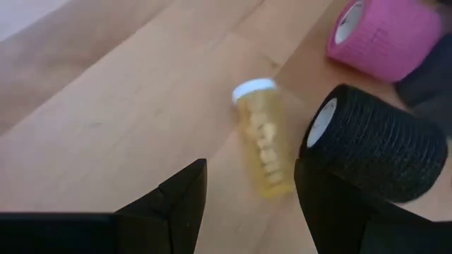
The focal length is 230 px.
If someone named the wrong side of the small translucent yellow pill bottle at pixel 263,145 for the fuzzy black wrap roll from the camera's view, which side would a correction say: left or right? Right.
Starting from the centre of the picture, which direction leads toward the fuzzy black wrap roll, right or left? Right.
